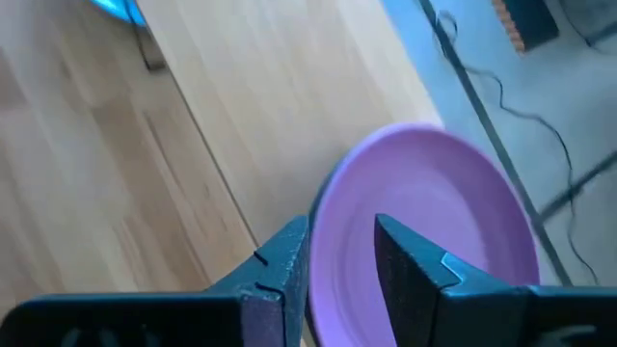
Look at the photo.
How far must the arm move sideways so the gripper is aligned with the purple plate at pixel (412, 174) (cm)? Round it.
6 to the right
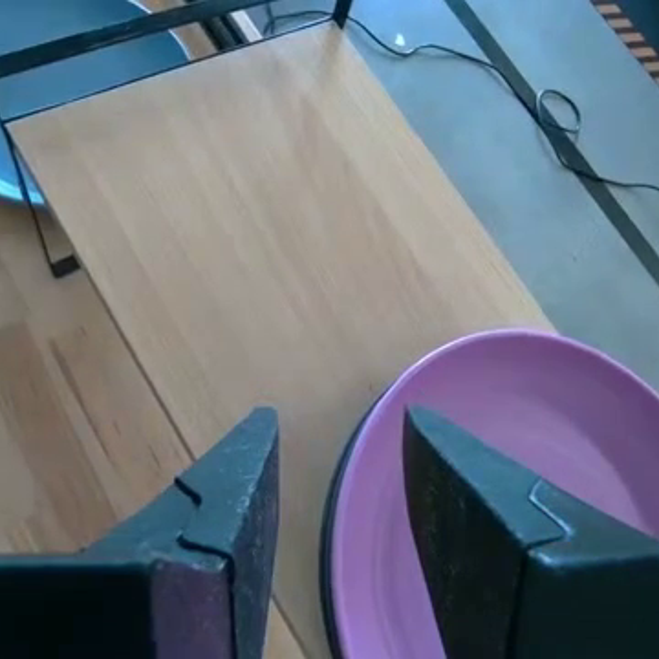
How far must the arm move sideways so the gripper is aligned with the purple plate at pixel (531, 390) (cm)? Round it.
10 to the right
